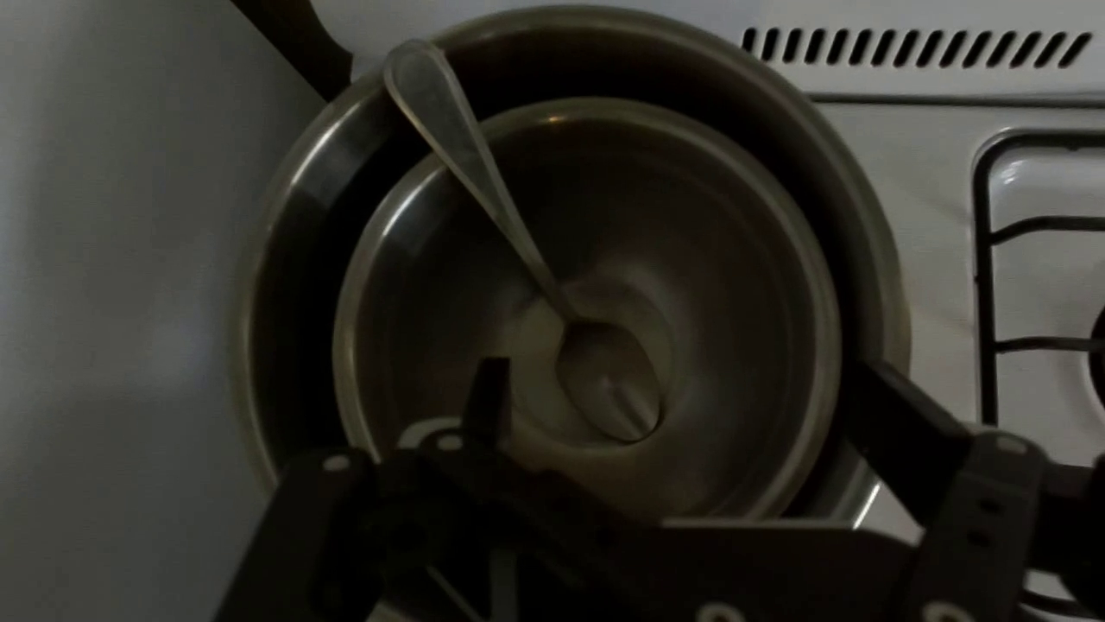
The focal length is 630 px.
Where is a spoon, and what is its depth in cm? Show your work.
Pixel: (604, 365)
Endpoints: (391, 52), (647, 435)
Size in pixels = √((647 − 391)² + (435 − 52)²) = 461 px
True size ≈ 18.9 cm
Depth = focal length × true size / size in pixels = 630 × 18.9 / 461 = 25.8 cm
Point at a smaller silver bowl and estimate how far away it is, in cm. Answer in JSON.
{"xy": [669, 227], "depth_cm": 25.8}
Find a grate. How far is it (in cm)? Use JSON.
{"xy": [857, 48], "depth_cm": 32.0}
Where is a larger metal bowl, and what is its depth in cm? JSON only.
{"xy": [554, 53], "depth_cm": 22.5}
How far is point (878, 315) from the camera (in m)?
0.193
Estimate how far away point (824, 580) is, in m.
0.085
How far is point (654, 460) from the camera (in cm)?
28.1
